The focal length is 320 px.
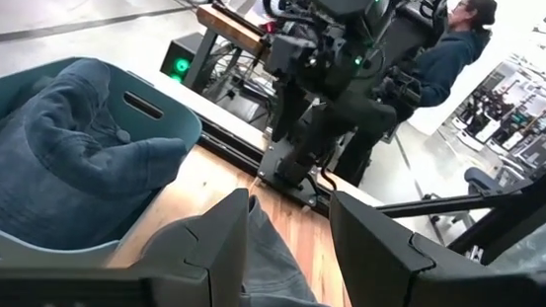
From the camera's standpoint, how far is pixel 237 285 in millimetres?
83

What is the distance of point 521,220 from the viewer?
57.2 cm

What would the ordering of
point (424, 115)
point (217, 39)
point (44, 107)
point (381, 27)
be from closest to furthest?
point (44, 107) < point (381, 27) < point (217, 39) < point (424, 115)

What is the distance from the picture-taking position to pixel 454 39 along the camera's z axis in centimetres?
161.8

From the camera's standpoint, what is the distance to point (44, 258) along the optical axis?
0.215 m

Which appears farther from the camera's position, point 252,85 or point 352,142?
point 252,85

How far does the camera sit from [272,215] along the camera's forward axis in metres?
0.552

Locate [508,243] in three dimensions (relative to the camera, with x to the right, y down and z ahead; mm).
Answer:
(436, 166, 595)

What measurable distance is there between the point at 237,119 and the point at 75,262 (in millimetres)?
535

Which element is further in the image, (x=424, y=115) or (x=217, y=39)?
(x=424, y=115)

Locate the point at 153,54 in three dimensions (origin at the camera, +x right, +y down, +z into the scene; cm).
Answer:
(-104.4, -86.2, 275.7)

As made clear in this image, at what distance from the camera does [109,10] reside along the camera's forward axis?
9.806ft

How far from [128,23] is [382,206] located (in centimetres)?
315.1

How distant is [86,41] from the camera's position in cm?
234.4

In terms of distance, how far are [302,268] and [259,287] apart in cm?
10.3

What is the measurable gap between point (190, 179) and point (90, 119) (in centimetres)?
21.3

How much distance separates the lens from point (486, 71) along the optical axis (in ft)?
14.139
